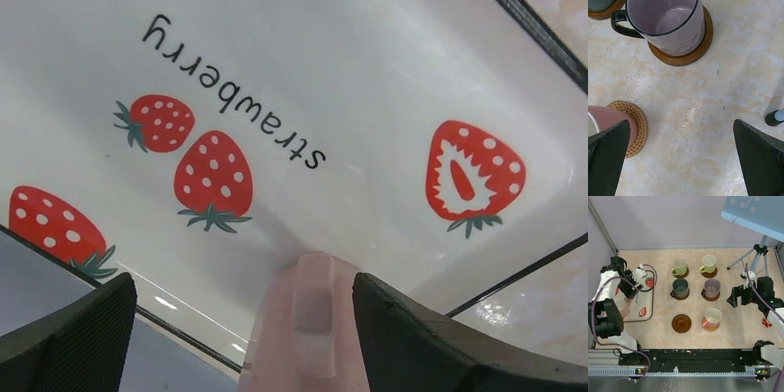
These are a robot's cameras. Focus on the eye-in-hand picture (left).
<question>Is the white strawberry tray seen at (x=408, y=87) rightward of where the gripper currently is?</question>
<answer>Yes</answer>
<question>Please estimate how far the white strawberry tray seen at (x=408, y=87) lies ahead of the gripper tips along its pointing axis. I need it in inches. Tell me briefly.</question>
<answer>That'd be 3.6 inches.</answer>
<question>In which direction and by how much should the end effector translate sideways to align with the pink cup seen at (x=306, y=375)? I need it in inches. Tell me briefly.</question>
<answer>Just about 1.0 inches right.</answer>
